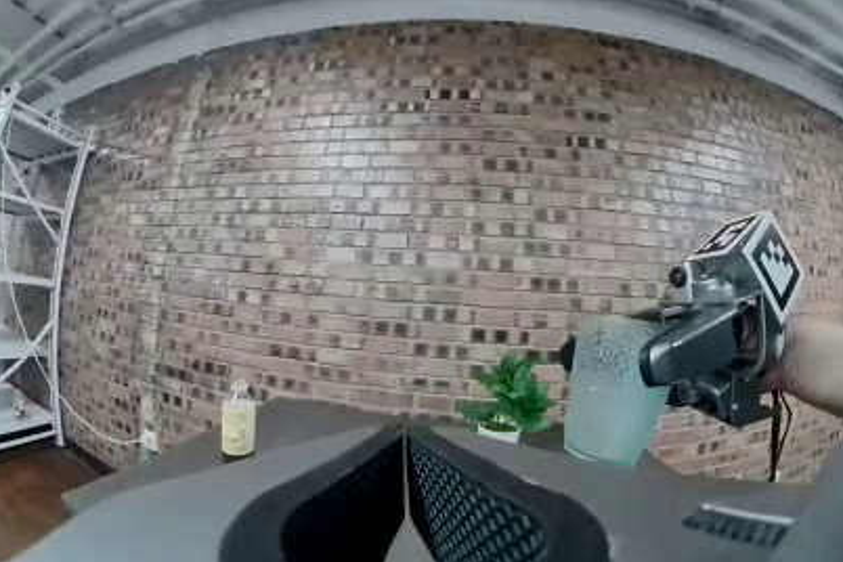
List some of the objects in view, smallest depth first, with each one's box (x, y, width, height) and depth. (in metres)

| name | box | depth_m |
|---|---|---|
| clear bottle | [220, 380, 38, 81] | 0.482 |
| green potted plant | [463, 352, 91, 90] | 0.671 |

